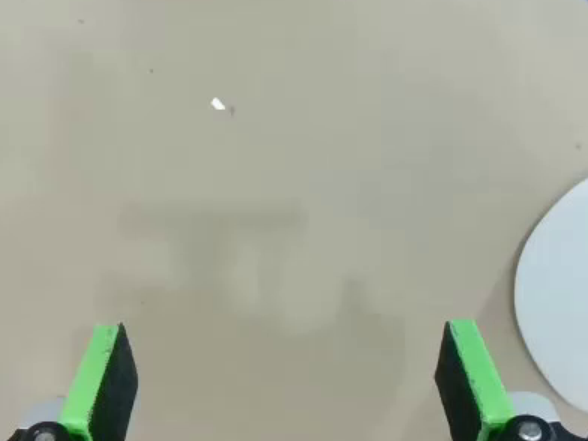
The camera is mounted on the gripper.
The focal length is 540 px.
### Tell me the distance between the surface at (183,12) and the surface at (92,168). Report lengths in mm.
about 88 millimetres

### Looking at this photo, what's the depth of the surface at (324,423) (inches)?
about 9.9 inches

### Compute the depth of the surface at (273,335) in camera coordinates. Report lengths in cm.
about 25.1 centimetres

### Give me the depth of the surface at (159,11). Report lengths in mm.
about 252 millimetres

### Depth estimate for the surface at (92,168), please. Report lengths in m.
about 0.242 metres

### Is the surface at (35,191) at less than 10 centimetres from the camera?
no

